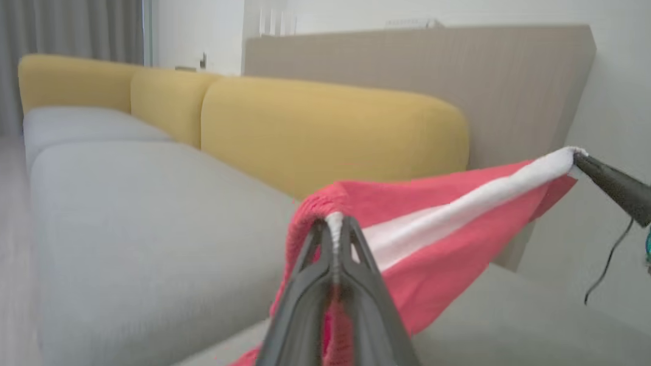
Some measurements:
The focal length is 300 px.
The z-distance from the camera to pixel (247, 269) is 49.8 cm.
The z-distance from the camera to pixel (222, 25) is 180.6 cm.
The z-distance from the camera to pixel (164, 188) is 73.8 cm.
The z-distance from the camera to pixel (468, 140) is 76.4 cm.
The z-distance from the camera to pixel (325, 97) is 86.6 cm.
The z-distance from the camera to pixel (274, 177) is 101.2 cm.
